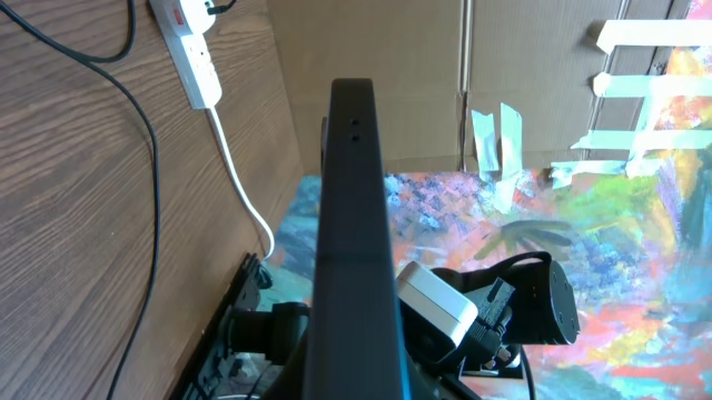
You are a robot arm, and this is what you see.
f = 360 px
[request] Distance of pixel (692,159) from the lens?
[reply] About 0.898 m
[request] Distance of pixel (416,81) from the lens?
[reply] About 0.866 m
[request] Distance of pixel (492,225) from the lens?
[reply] About 1.084 m
